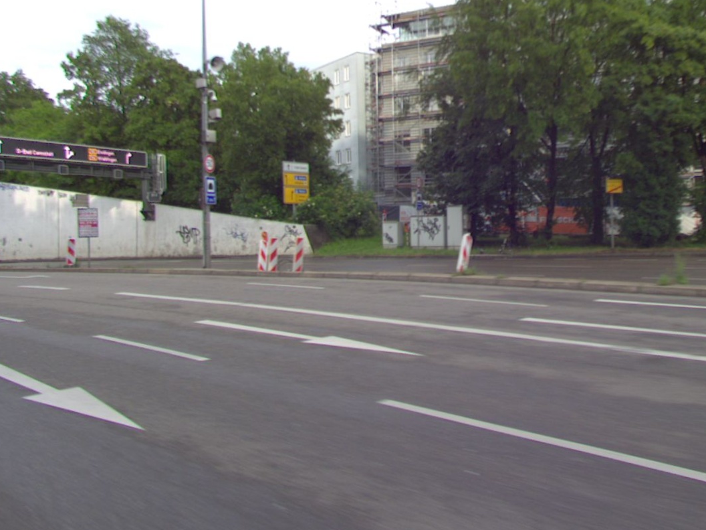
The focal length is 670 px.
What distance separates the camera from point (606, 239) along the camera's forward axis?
3378 centimetres

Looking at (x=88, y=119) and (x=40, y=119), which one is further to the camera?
(x=40, y=119)

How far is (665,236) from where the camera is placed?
2912 cm

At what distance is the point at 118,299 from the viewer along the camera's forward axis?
14.8 m

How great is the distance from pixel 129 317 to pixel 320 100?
32453 millimetres

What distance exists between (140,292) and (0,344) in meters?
6.57

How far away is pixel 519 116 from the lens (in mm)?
28017

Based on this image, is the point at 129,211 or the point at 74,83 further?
the point at 74,83

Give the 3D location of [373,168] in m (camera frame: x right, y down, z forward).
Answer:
(2.03, -8.97, 63.45)

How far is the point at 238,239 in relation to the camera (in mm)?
41635

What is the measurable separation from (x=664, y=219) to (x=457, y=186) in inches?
428

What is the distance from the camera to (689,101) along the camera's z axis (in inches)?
1044

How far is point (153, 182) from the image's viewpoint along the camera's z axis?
4947 cm

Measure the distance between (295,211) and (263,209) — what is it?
245 centimetres

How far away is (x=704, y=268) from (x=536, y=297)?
391 inches

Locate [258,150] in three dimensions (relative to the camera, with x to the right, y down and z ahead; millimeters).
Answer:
(-5661, -6781, 41475)

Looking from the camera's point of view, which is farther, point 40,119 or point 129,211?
point 40,119

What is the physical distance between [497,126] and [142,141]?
2982cm

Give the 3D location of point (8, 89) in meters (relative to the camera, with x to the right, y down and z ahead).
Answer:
(-37.18, -18.71, 77.14)

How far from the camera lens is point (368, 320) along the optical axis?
32.1 ft

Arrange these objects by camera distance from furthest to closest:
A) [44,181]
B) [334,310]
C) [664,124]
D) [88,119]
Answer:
[44,181]
[88,119]
[664,124]
[334,310]

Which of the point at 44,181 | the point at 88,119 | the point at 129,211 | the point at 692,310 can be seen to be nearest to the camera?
the point at 692,310

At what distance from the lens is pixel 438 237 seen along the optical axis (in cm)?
3543
